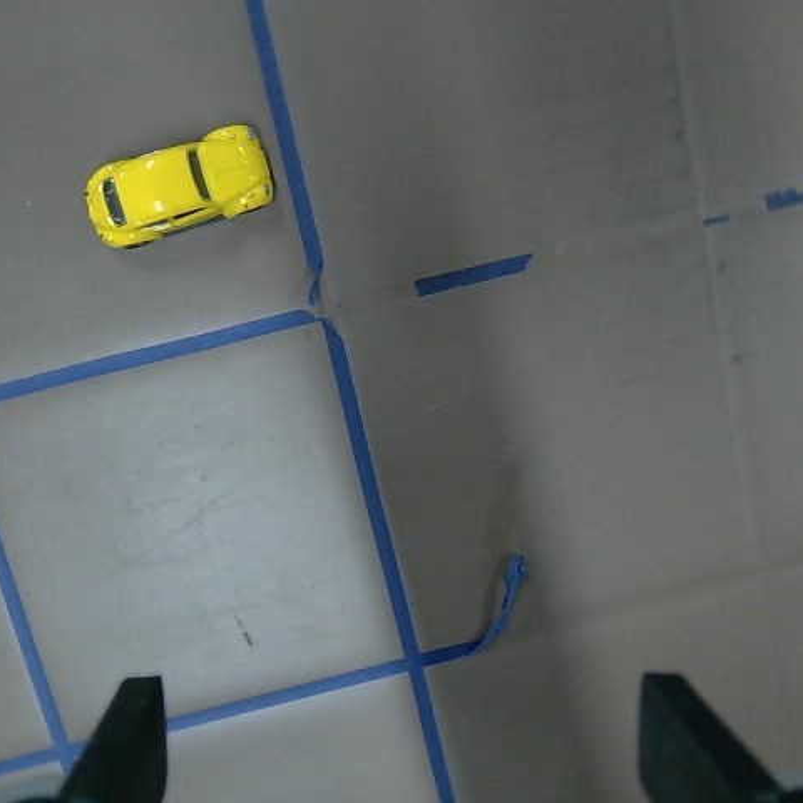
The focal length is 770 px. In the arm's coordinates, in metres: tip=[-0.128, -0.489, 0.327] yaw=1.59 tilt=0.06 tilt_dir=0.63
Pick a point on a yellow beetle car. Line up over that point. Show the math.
Yellow beetle car: pixel (168, 191)
Spot straight below the gripper: (346, 414)
Gap right in the image ~ -0.098 m
Gap up in the image ~ 0.132 m
Image right, in the arm's axes = (cos(yaw), sin(yaw)) = (cos(1.59), sin(1.59)) = (-0.019, 1.000)
Image up, in the arm's axes = (-sin(yaw), cos(yaw)) = (-1.000, -0.019)
Move = gap right * image right + gap up * image up = -0.098 * (-0.019, 1.000) + 0.132 * (-1.000, -0.019) = (-0.130, -0.101) m
New position = tip + move = (-0.128, -0.489) + (-0.130, -0.101) = (-0.258, -0.590) m
Distance to move = sqrt((-0.130)**2 + (-0.101)**2) = 0.165 m
Lined up before moving (within 0.02 m)? 0.165 >= 0.02, so no
